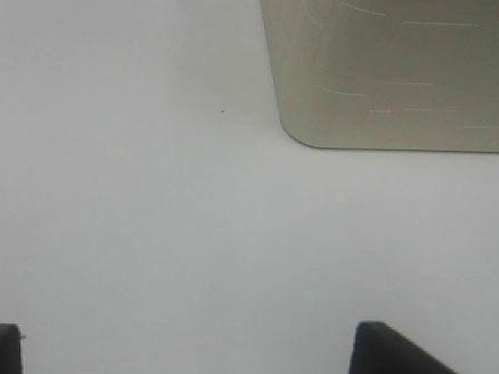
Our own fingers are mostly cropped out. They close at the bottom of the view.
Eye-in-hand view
forward reach from the gripper tips to the bin located at column 399, row 69 - 10.8 inches.
side offset from the jaws to the bin located at column 399, row 69 - Right: 5.7 inches.
vertical error from the gripper axis to the bin located at column 399, row 69, wrist view - Up: 1.2 inches.
